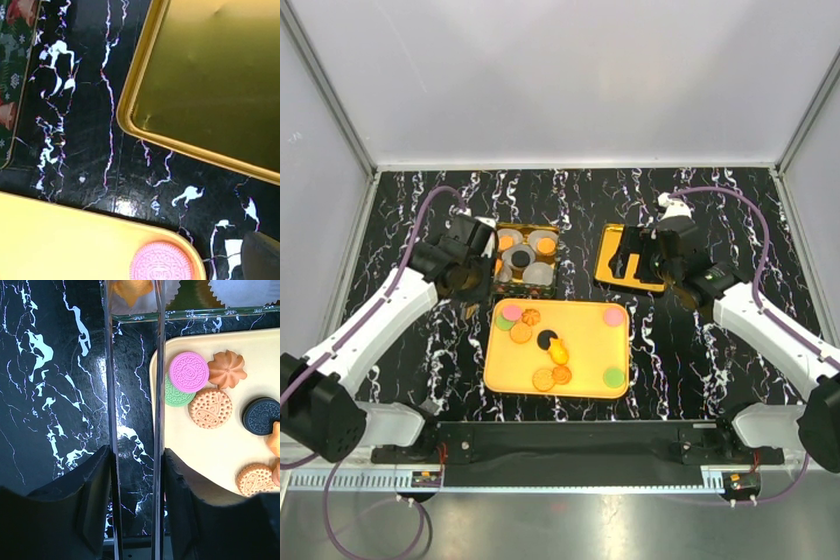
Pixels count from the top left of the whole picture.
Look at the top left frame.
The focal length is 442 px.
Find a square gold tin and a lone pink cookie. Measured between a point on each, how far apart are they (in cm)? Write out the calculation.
Square gold tin: pixel (12, 57), depth: about 32.8 cm
Lone pink cookie: pixel (162, 271), depth: about 29.8 cm
Offset across the image: about 18.8 cm
Depth offset = 32.8 - 29.8 = 3.0 cm
Total distance = sqrt(offset across the image^2 + depth offset^2) = sqrt(18.8^2 + 3.0^2) = 19.0 cm
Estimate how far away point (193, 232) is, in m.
0.30
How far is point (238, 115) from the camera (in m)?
0.29
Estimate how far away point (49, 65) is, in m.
0.34
